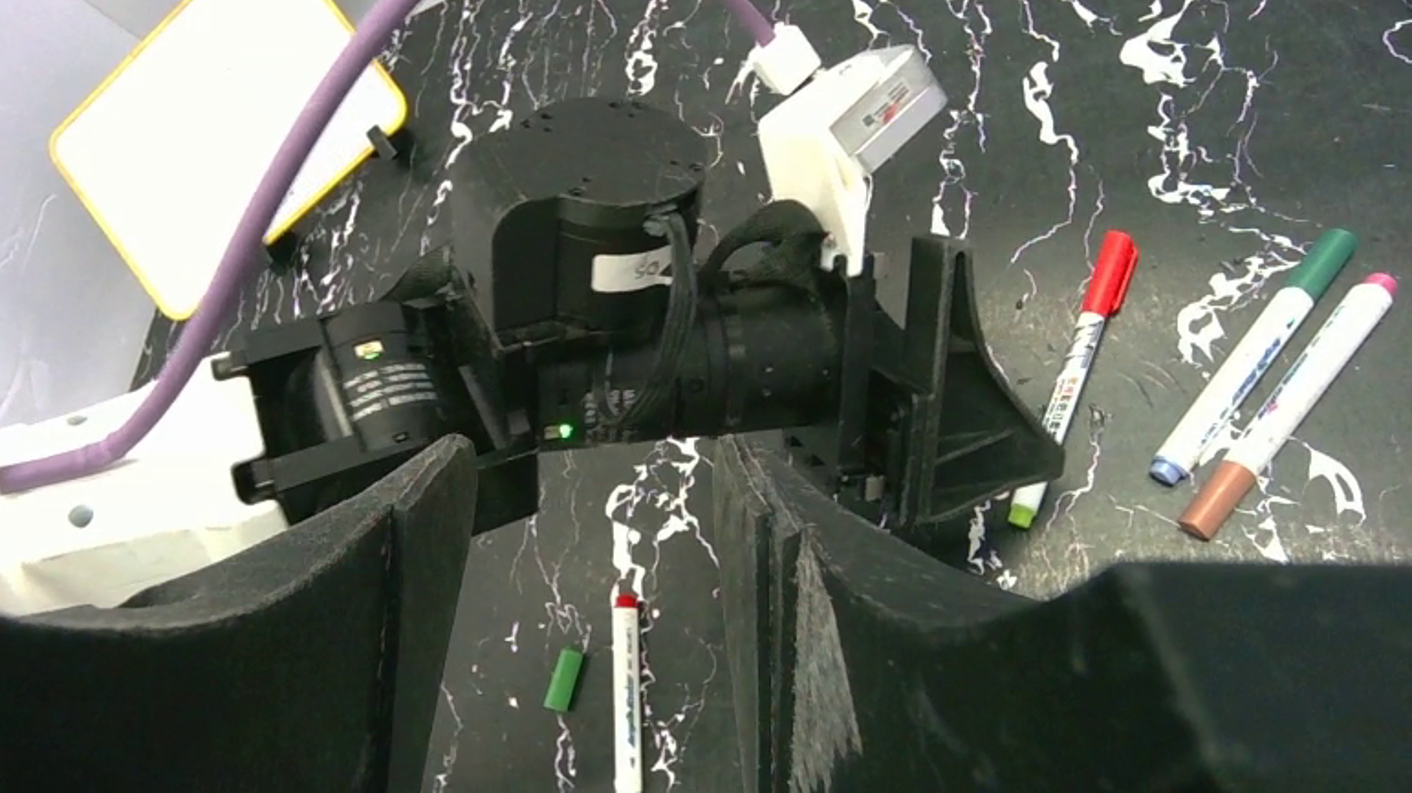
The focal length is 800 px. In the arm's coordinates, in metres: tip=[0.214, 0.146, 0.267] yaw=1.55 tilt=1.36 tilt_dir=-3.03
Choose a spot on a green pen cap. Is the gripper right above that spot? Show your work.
Green pen cap: pixel (1323, 262)
Going straight down, the gripper lands at: (909, 615)
Offset right in the picture ≈ 0.185 m
Offset up in the picture ≈ 0.120 m
Picture right, in the arm's axes = (cos(yaw), sin(yaw)) = (cos(1.55), sin(1.55)) = (0.021, 1.000)
Picture up, in the arm's axes = (-sin(yaw), cos(yaw)) = (-1.000, 0.021)
Move = offset right × picture right + offset up × picture up = 0.185 × (0.021, 1.000) + 0.120 × (-1.000, 0.021) = (-0.116, 0.188) m
New position = tip + move = (0.214, 0.146) + (-0.116, 0.188) = (0.098, 0.334) m
Distance to move = √((-0.116)² + 0.188²) = 0.221 m
Lined up (within 0.02 m)? 0.221 ≥ 0.02, so no
